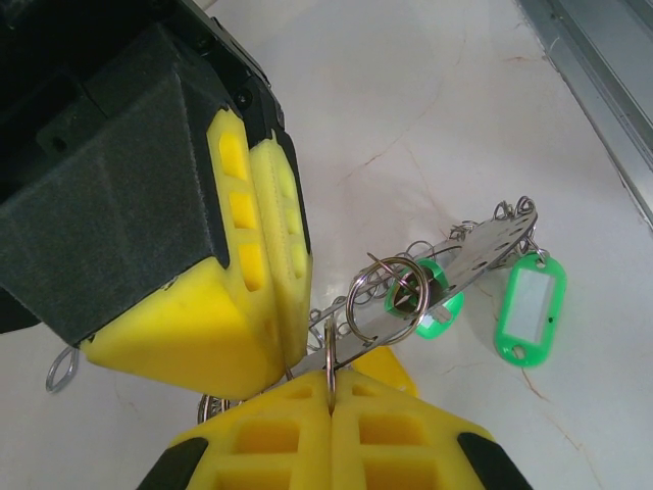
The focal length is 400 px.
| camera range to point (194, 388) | 3.3 inches |
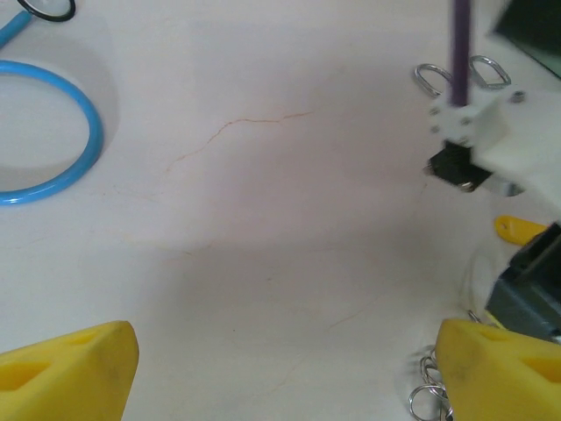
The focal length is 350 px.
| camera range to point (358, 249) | 9.0 inches |
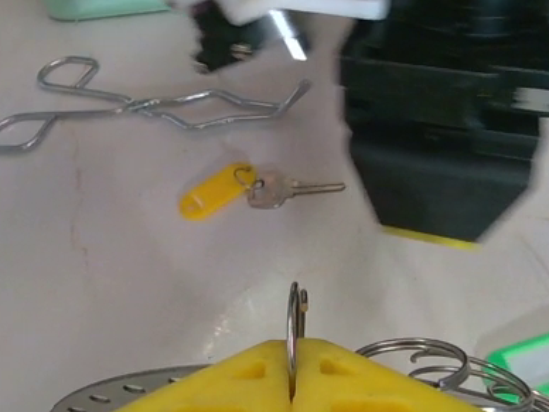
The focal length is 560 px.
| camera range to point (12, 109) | 16.0 inches |
